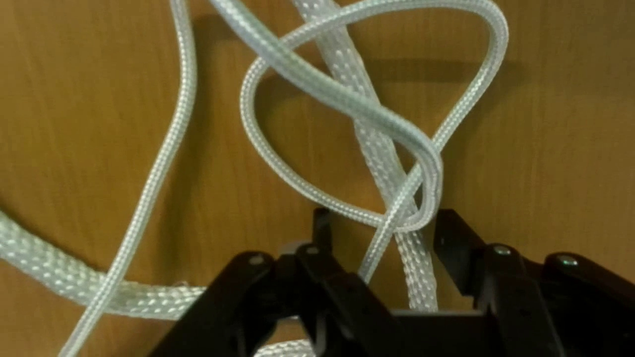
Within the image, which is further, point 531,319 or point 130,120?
point 130,120

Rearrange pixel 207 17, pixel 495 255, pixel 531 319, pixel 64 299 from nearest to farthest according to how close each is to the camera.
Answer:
pixel 531 319 → pixel 495 255 → pixel 207 17 → pixel 64 299

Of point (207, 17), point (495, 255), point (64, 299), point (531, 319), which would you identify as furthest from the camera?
point (64, 299)

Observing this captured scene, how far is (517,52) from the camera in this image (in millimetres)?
158

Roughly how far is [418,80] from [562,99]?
0.07m

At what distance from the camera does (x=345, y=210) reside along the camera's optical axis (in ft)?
0.54

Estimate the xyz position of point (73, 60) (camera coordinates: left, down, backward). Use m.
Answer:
(0.096, -0.047, -0.142)

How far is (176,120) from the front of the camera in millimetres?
148

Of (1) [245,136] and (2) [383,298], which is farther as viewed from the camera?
(2) [383,298]

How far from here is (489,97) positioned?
0.16 meters

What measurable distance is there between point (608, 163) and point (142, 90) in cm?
21.6

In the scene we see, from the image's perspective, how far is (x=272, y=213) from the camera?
166 mm

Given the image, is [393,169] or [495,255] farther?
[393,169]

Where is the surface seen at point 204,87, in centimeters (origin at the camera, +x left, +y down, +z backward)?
(4.7, -3.8, -14.9)

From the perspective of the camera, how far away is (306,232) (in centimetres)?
17.0

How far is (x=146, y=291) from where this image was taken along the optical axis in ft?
0.54

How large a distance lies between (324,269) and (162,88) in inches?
3.90

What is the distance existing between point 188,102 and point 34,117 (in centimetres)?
6.1

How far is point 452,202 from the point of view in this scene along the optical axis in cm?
17.4

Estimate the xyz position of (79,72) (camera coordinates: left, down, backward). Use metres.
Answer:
(0.095, -0.043, -0.144)

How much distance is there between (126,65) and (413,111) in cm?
12.0

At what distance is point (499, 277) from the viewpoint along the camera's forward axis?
0.10 m

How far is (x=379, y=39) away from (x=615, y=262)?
0.559ft
